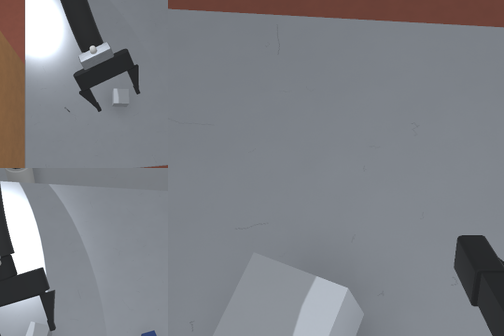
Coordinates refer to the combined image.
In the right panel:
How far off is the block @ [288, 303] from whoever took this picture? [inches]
~8.1 inches
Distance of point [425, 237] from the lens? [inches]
~10.1 inches
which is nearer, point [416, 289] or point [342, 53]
point [416, 289]
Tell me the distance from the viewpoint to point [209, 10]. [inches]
~69.3 inches
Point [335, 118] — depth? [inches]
~11.8 inches
